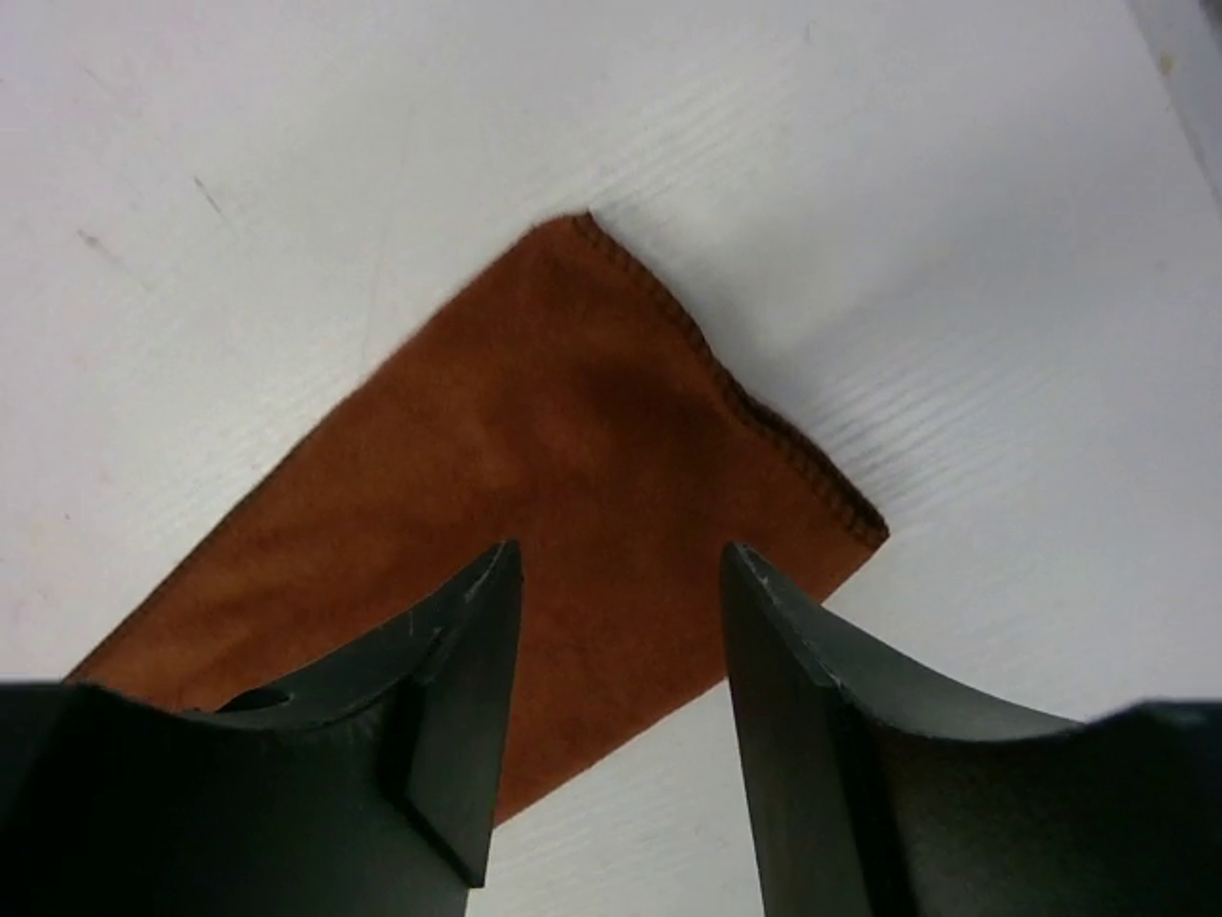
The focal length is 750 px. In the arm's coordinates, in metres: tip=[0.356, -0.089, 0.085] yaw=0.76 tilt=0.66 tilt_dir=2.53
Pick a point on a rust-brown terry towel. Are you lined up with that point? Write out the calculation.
Rust-brown terry towel: at (562, 415)
Going straight down, the gripper lands at: (662, 473)
Gap right in the picture ≈ -0.029 m
Gap up in the picture ≈ 0.017 m
Picture right, in the arm's axes = (cos(yaw), sin(yaw)) = (cos(0.76), sin(0.76)) = (0.725, 0.689)
Picture up, in the arm's axes = (-sin(yaw), cos(yaw)) = (-0.689, 0.725)
Move = gap right * picture right + gap up * picture up = -0.029 * (0.725, 0.689) + 0.017 * (-0.689, 0.725) = (-0.033, -0.008) m
Goal = tip + move = (0.356, -0.089) + (-0.033, -0.008) = (0.323, -0.097) m
Length of the move = sqrt((-0.033)^2 + (-0.008)^2) = 0.034 m
Lined up (within 0.02 m)? 0.034 >= 0.02, so no
